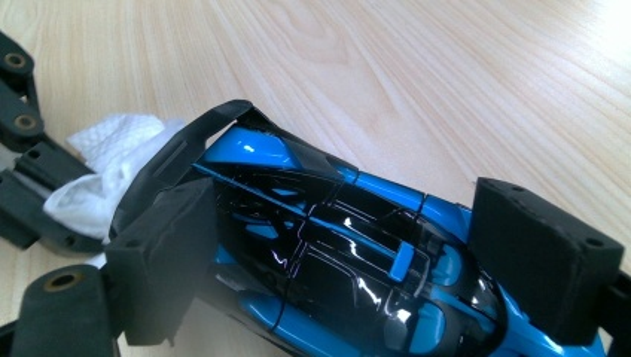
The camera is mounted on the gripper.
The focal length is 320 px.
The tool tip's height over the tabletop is 2.4cm.
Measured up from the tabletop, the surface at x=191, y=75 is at 0.0cm.
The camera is 12.1cm above the tabletop.
